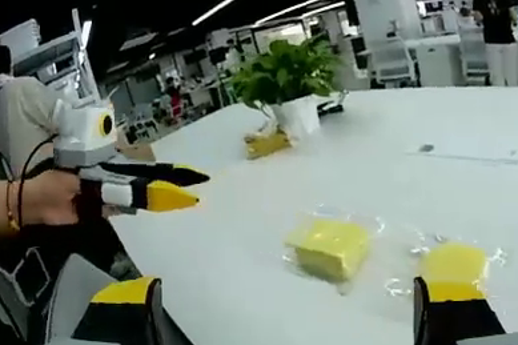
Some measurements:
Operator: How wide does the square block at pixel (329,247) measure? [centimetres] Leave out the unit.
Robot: 9.0
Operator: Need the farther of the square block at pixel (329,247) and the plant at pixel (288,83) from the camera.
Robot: plant
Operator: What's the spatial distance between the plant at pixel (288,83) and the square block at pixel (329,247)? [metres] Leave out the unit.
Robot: 0.587
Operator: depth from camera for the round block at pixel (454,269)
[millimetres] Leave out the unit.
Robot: 251
